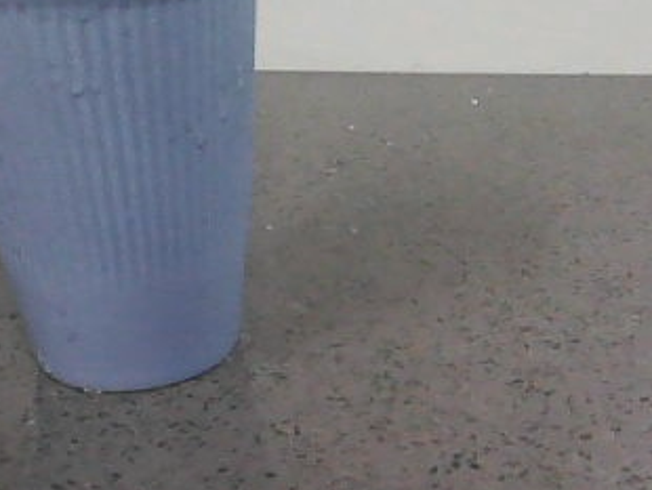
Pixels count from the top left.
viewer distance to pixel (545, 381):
27.1 cm.
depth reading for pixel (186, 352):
27.2 cm.
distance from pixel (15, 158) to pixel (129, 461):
7.4 cm.
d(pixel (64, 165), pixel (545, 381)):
13.3 cm.
